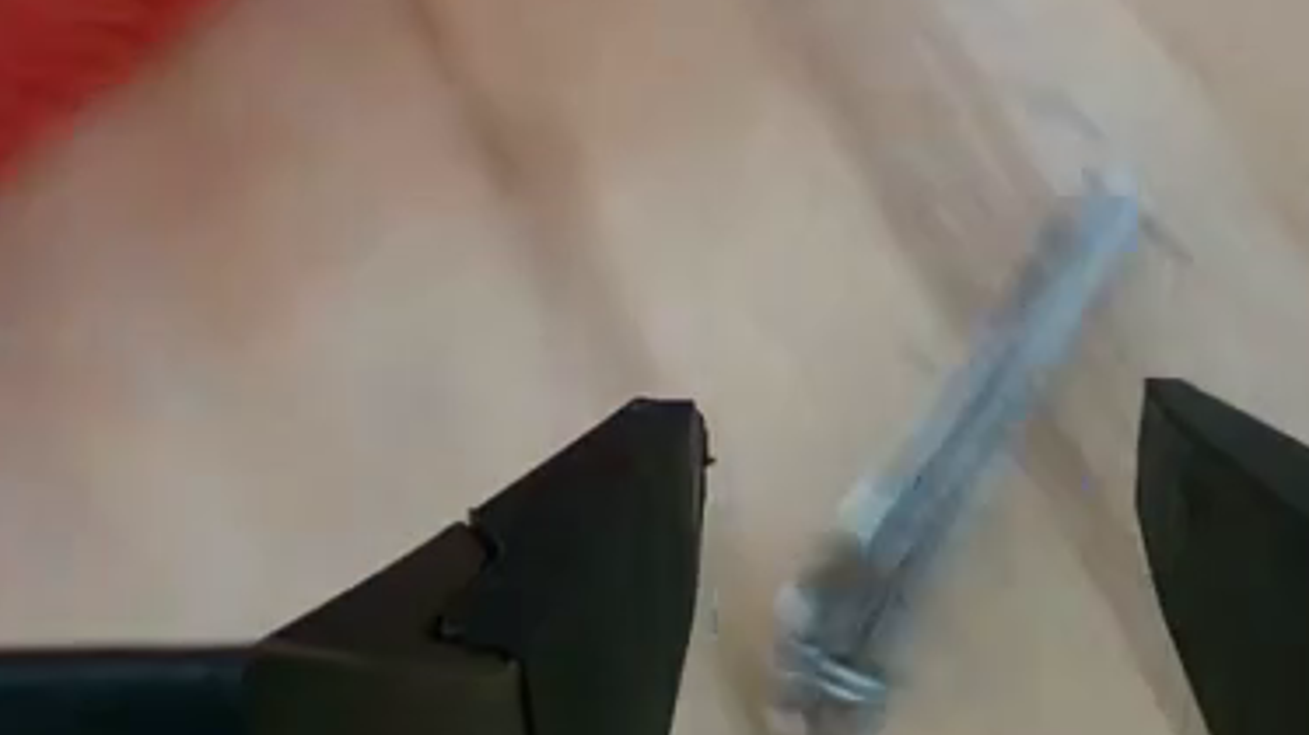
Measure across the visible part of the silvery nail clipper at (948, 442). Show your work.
Real span: about 8.5 cm
Edges: (791, 732), (1094, 175)
Apparent span = sqrt((1094 - 791)^2 + (732 - 175)^2) = 634 px
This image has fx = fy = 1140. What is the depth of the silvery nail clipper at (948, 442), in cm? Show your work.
Distance from the camera = focal length * real span / apparent span = 1140 * 8.5 / 634 = 15.3 cm
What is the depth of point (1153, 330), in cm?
15.2
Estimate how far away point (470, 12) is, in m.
0.178
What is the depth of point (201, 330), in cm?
17.0
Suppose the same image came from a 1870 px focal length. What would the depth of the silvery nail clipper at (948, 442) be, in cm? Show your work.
Distance from the camera = focal length * real span / apparent span = 1870 * 8.5 / 634 = 25.1 cm
